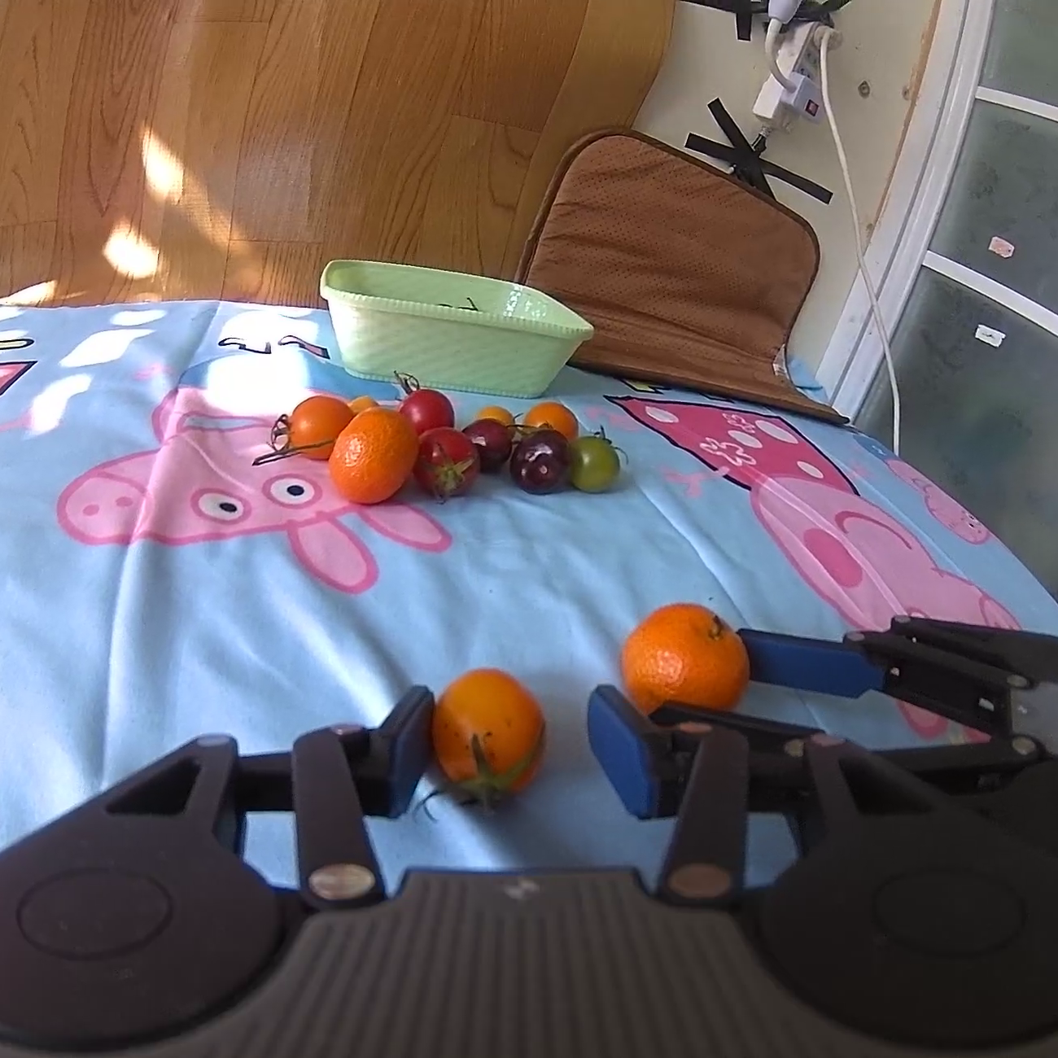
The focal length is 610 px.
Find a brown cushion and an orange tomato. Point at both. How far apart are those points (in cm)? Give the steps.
Brown cushion: at (678, 261), depth ≈ 58.4 cm
Orange tomato: at (488, 733), depth ≈ 13.8 cm
Difference across the image ≈ 40.4 cm
Depth difference = 58.4 - 13.8 = 44.6 cm
Straight-line distance = √(difference across the image² + depth difference²) = √(40.4² + 44.6²) = 60.2 cm
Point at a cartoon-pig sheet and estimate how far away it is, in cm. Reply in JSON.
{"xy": [100, 652], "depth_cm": 14.7}
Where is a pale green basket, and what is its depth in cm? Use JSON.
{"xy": [454, 343], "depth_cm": 33.7}
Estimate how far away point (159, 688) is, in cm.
14.6
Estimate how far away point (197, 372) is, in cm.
30.3
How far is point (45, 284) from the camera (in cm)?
37.8
